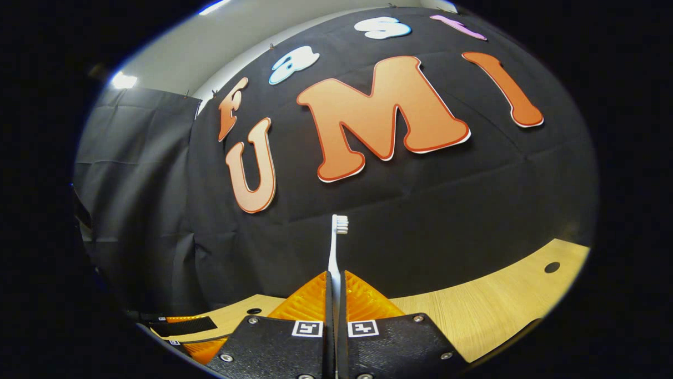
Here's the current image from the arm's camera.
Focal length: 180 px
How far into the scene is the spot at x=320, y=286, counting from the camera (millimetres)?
112 mm, roughly.

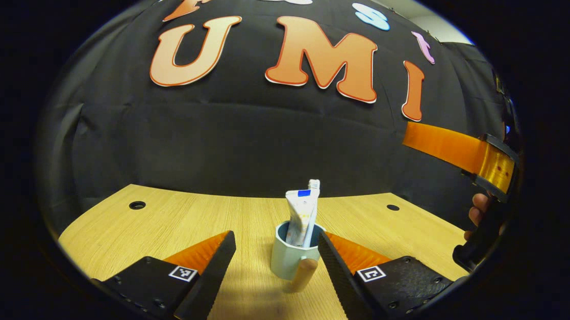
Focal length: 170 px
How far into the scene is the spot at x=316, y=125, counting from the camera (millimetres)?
473 mm, roughly.

